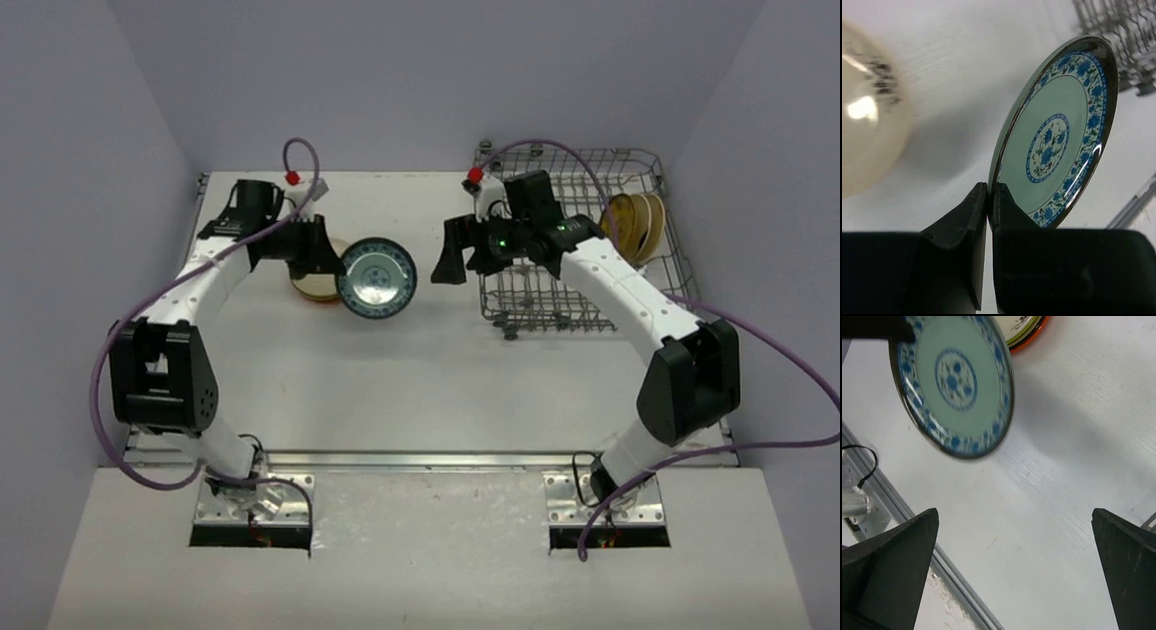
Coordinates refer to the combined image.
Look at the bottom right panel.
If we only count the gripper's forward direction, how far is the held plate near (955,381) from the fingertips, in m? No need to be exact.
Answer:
0.14 m
